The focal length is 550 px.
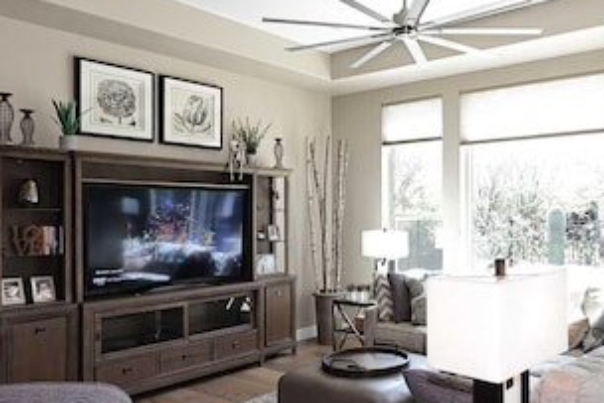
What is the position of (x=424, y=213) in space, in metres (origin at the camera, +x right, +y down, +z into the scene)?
(1.37, 0.14, 5.96)

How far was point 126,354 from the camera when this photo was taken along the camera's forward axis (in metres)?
4.57

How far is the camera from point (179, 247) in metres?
5.14

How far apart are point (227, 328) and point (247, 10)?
281cm

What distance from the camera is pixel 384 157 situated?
20.6 ft

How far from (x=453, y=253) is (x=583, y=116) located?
74.7 inches

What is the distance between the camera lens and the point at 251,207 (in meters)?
5.57

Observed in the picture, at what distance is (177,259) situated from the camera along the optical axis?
5.13 metres

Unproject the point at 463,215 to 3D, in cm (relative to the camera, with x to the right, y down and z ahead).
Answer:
(170, 15, 550)

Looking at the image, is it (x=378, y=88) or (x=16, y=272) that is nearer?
(x=16, y=272)

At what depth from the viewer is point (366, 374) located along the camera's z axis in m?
3.22

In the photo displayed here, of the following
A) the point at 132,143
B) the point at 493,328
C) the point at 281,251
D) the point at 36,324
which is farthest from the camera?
the point at 281,251

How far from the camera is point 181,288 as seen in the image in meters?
5.05

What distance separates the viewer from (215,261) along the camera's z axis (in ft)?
17.6

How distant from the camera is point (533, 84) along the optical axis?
4919 mm

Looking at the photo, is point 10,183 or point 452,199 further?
point 452,199

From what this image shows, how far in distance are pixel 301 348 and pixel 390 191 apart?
200cm

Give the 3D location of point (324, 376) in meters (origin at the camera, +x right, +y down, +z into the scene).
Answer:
(0.16, 1.05, 3.30)

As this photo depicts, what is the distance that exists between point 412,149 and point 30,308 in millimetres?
3795

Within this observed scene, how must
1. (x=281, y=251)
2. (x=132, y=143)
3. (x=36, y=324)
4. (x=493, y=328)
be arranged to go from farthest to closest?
(x=281, y=251), (x=132, y=143), (x=36, y=324), (x=493, y=328)

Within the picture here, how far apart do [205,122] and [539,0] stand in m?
3.25

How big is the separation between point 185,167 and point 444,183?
99.0 inches

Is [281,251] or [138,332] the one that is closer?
[138,332]
